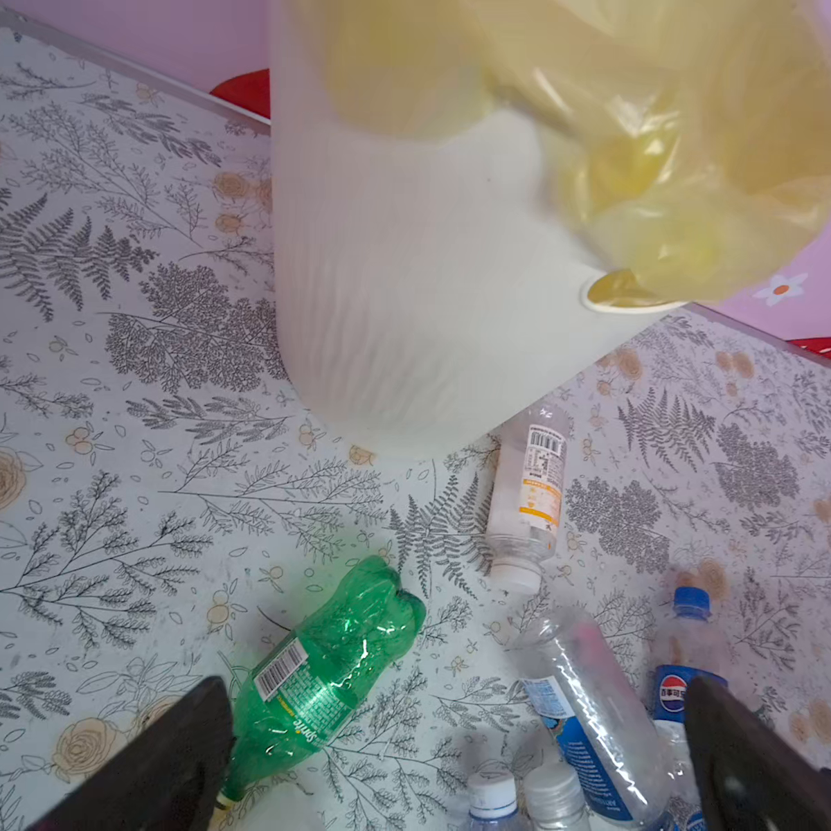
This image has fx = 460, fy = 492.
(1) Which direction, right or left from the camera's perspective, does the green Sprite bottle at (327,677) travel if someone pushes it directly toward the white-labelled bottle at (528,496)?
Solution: right
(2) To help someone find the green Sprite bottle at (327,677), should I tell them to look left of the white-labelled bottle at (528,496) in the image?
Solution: yes
